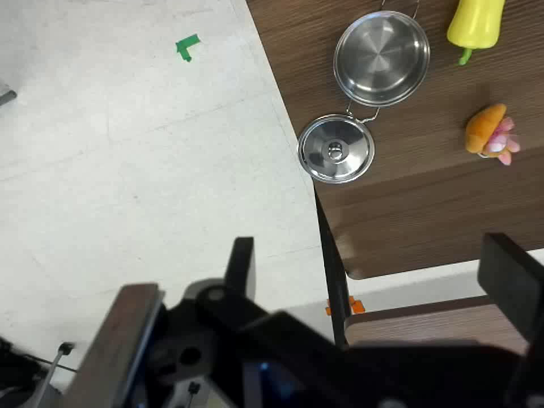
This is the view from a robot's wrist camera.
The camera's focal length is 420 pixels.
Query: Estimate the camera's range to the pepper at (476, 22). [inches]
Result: Roughly 16.3 in from the viewpoint.
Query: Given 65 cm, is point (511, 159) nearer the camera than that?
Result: yes
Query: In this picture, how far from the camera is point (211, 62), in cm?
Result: Somewhere near 125.3 cm.
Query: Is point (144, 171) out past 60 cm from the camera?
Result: yes
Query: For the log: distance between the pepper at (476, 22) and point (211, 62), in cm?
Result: Just about 95.5 cm.
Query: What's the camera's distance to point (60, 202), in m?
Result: I'd say 1.664 m.
